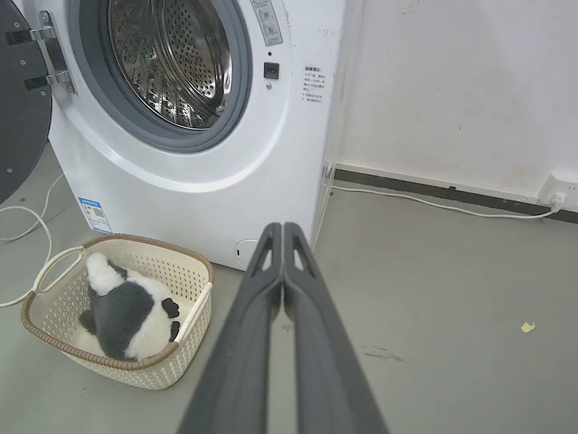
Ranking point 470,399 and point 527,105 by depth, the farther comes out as point 527,105.
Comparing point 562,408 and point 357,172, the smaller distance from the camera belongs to point 562,408.
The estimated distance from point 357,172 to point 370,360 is 65.6 cm.
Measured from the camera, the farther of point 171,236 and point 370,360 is point 171,236.
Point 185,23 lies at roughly 74.4 cm from the camera.
